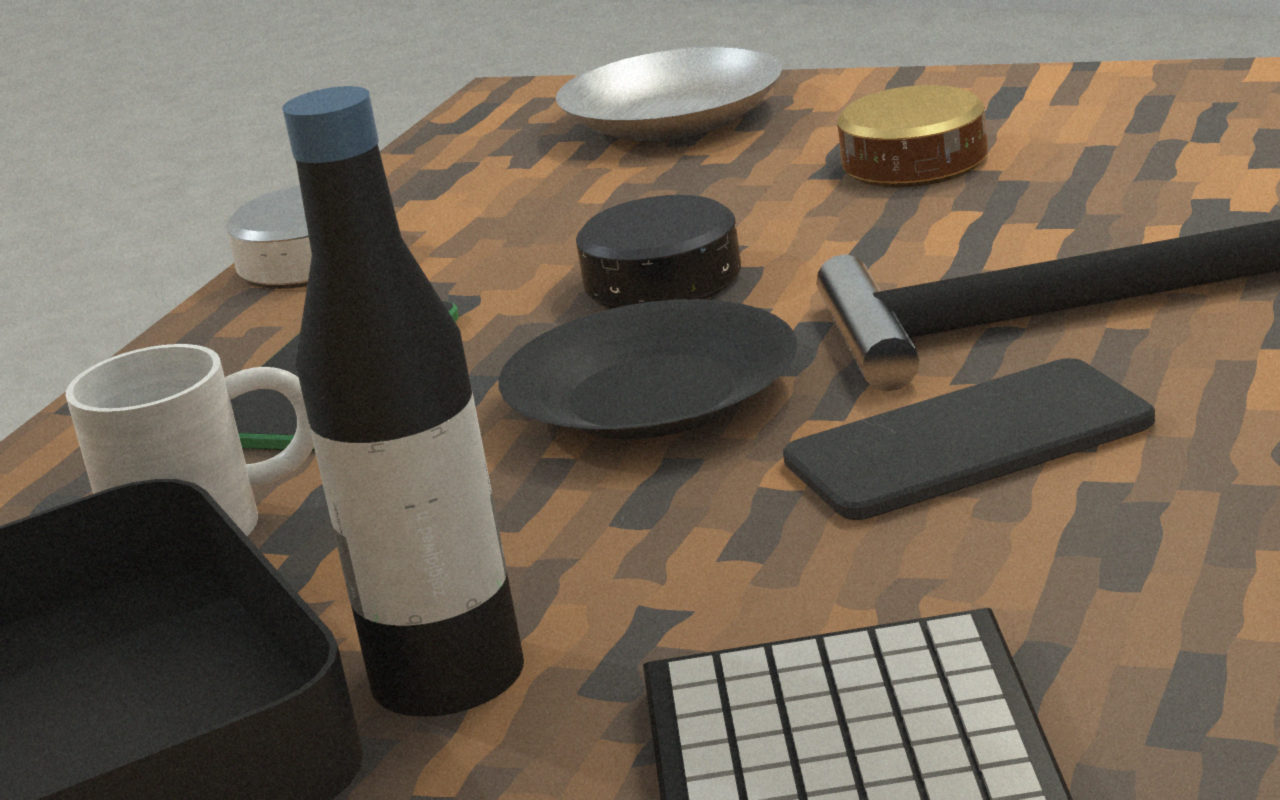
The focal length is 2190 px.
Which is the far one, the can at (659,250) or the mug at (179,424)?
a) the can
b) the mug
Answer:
a
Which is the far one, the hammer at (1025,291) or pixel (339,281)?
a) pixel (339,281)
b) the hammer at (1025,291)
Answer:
b
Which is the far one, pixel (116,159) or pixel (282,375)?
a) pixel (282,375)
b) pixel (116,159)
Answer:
b
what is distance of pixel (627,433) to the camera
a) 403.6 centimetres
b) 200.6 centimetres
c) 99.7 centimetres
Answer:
c
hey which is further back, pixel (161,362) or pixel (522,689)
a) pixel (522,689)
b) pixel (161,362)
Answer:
b
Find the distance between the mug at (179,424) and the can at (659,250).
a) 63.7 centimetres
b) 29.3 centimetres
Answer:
b
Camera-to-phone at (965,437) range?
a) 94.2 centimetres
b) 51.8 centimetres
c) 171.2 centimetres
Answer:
a
